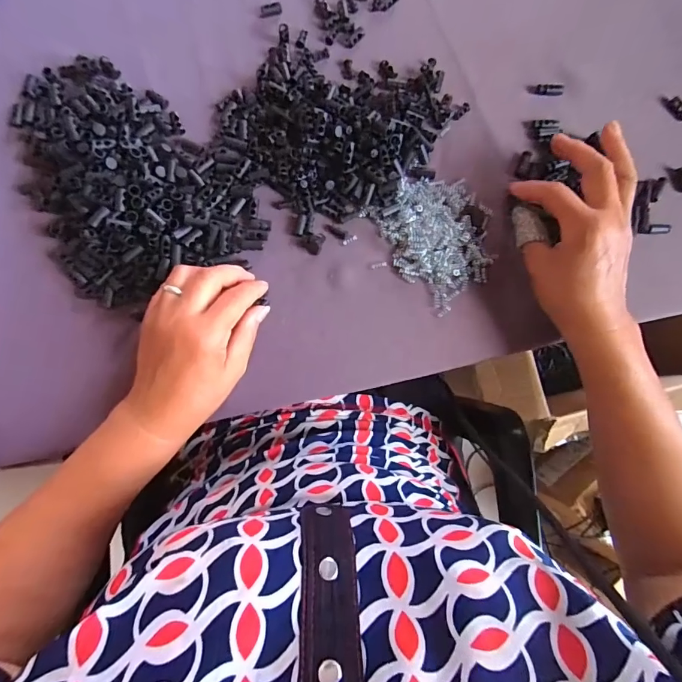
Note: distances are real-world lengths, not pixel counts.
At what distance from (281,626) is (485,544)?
11.9 cm

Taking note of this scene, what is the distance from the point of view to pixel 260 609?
20.0cm

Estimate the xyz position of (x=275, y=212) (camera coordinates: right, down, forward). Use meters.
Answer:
(-0.058, -0.113, 0.355)

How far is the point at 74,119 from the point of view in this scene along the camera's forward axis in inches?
12.91

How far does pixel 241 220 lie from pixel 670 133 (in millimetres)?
438

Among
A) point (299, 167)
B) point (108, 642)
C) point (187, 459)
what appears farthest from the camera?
point (187, 459)

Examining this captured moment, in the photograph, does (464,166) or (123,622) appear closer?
(123,622)

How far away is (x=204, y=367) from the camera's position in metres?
0.282

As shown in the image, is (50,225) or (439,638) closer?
(439,638)

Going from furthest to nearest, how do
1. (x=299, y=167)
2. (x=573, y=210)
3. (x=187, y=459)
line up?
(x=187, y=459), (x=299, y=167), (x=573, y=210)

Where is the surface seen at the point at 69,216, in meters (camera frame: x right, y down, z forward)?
(-0.217, -0.099, 0.319)

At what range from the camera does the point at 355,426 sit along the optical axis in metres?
0.387

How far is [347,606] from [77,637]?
0.423ft

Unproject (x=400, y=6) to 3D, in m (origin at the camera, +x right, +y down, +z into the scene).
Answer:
(0.057, -0.321, 0.383)

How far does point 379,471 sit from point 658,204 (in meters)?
0.432

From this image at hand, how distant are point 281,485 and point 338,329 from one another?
136 millimetres

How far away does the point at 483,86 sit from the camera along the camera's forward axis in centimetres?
38.6

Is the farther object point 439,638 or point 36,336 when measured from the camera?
point 36,336

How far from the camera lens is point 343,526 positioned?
0.242m

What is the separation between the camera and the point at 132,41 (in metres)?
0.356

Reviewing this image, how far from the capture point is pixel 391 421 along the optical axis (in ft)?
1.330

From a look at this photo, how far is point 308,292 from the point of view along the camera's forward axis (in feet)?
1.159

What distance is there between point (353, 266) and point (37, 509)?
29.5cm
